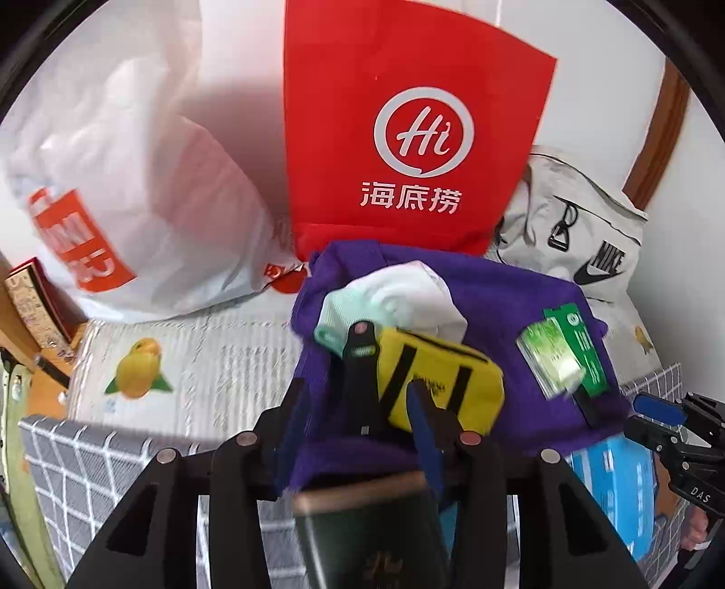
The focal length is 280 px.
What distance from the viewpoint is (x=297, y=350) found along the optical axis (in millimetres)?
240

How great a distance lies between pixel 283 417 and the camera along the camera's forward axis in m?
0.089

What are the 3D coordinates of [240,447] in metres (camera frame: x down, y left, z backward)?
(0.040, 0.035, -0.072)

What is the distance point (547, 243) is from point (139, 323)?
478 mm

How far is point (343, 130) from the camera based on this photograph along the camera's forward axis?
185mm

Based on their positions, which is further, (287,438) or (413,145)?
(413,145)

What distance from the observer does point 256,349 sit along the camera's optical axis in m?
0.235

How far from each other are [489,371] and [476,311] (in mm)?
104

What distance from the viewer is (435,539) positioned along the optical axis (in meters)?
0.111

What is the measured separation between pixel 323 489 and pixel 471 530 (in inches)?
4.00

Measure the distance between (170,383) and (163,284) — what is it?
8.9 cm

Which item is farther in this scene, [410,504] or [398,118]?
[398,118]

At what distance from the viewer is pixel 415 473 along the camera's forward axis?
135 millimetres

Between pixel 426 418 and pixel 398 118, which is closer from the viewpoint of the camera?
pixel 426 418

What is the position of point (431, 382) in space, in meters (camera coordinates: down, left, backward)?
(0.051, -0.056, -0.201)

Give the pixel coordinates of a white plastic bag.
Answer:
(118, 181)

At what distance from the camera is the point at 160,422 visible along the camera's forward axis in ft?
0.587

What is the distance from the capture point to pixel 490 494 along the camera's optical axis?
0.053m
